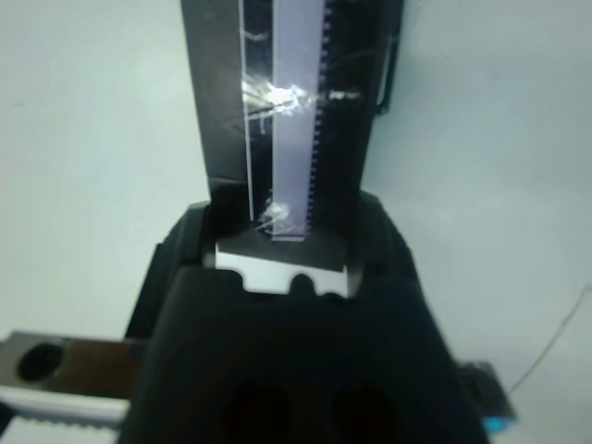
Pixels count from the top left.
In this image, the depth of the surface at column 418, row 85 is roughly 5.9 in.
Looking through the camera, the surface at column 376, row 37 is about 2.7 in away.
The distance between the camera and the surface at column 102, row 14 comes out to 6.3 in.
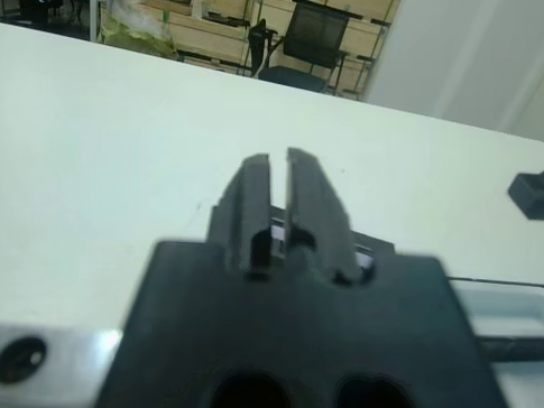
In this image, the depth of the surface at column 145, row 18 is roughly 80.0 in.
Looking through the camera, the surface at column 495, row 92 is about 99.4 in away.
The distance between the camera and the surface at column 535, row 323 comes out to 9.1 in.
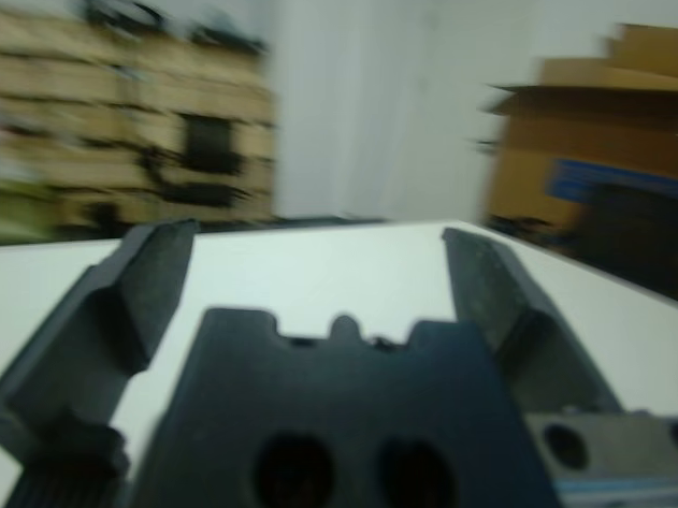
In this image, the depth of the surface at column 293, row 201 is roughly 107.7 in.
Looking through the camera, the surface at column 383, row 121 is about 112.1 in away.
The distance between the camera and the surface at column 83, row 160 comes out to 78.1 in.
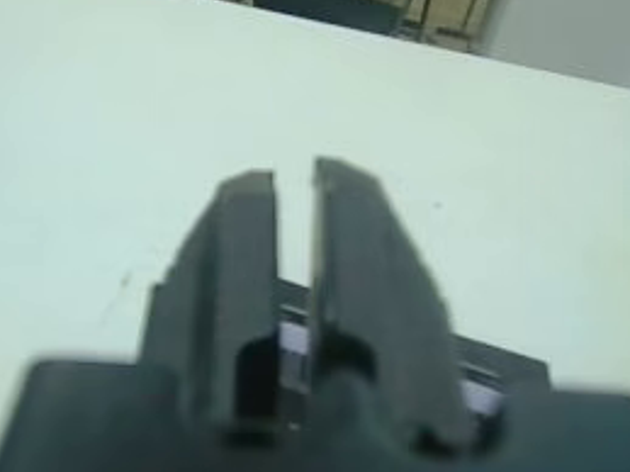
In this image, the depth of the surface at column 103, row 178 is roughly 13.1 in.
Looking through the camera, the surface at column 487, row 45 is about 105.3 in away.
The distance between the camera and the surface at column 470, row 37 comes out to 109.9 in.
